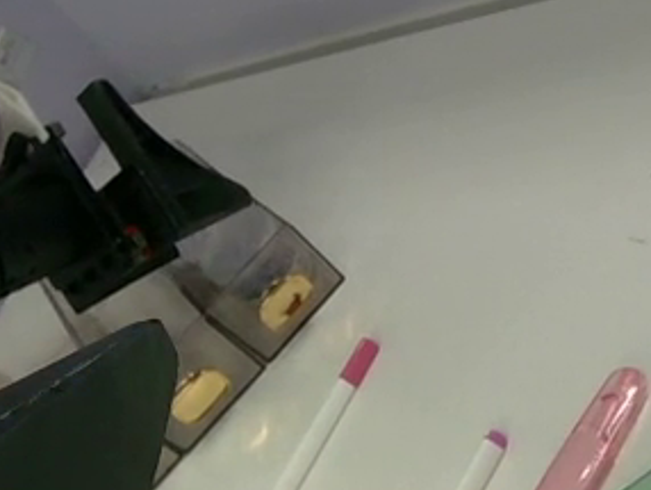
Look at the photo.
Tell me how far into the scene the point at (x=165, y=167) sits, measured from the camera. Depth: 532 mm.
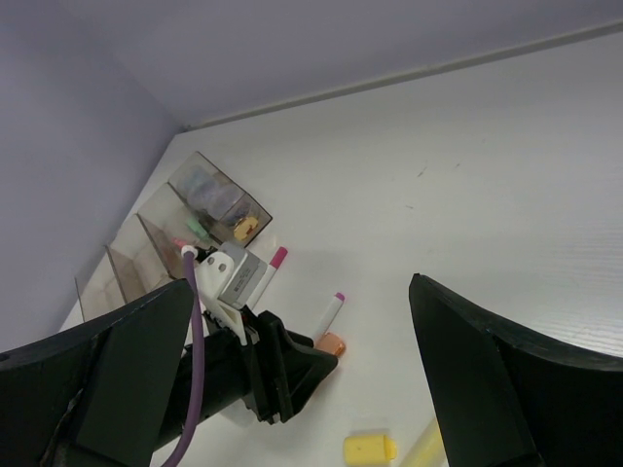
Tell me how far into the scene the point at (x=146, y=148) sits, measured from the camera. Depth: 878 mm.
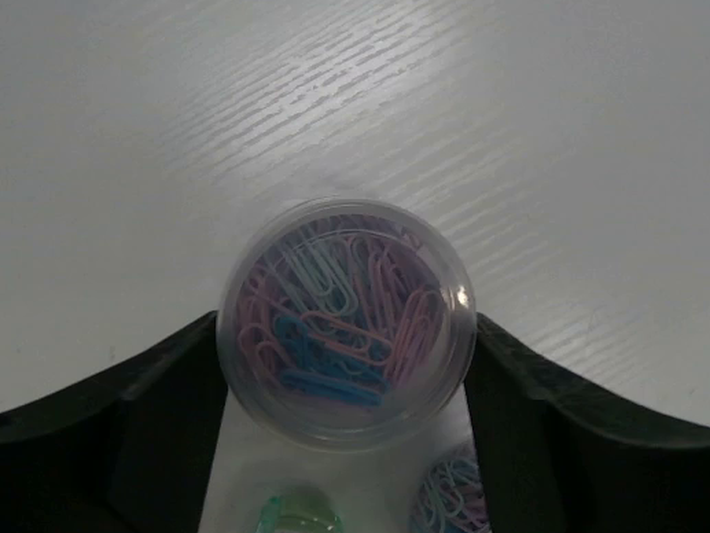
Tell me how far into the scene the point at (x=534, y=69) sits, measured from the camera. Depth: 167 mm.
